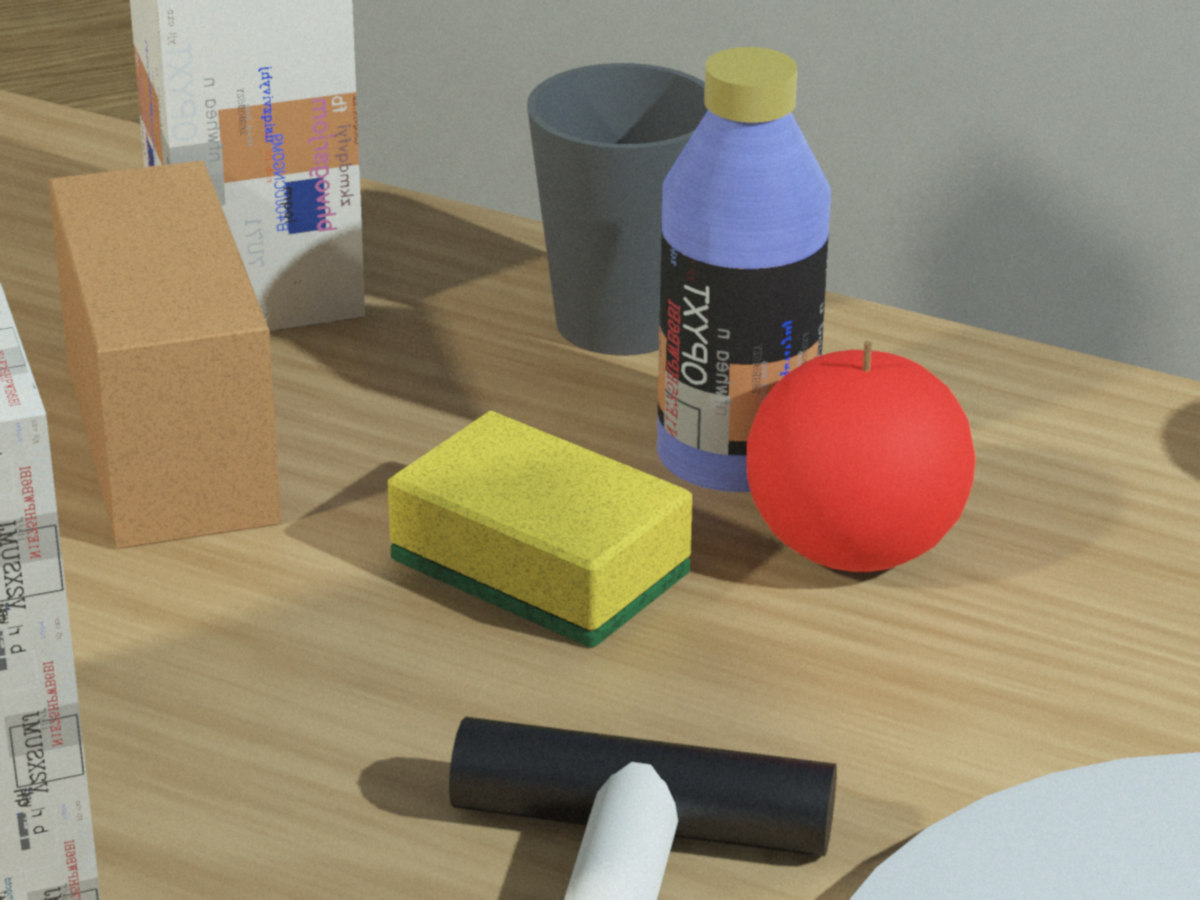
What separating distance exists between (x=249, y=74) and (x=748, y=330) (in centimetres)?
20.9

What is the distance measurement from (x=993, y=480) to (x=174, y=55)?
0.324 meters

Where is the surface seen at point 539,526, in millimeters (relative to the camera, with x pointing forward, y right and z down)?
(921, -19, 24)

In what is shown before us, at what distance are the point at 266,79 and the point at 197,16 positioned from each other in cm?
3.6

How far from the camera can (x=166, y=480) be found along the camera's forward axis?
37.70 inches

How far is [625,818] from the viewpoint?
811mm

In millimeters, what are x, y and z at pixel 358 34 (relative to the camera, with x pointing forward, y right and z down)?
(1540, -129, -221)

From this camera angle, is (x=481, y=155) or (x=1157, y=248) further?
(x=481, y=155)

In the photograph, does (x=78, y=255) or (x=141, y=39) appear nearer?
(x=78, y=255)

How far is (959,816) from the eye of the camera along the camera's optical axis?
826 mm

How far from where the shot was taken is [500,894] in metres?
0.822

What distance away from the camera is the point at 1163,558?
38.06 inches

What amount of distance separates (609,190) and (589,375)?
7.4 centimetres

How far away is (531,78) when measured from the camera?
150.3 centimetres

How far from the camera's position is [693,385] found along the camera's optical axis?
982mm

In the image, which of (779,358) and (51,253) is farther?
(51,253)

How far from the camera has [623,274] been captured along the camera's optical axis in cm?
105.3
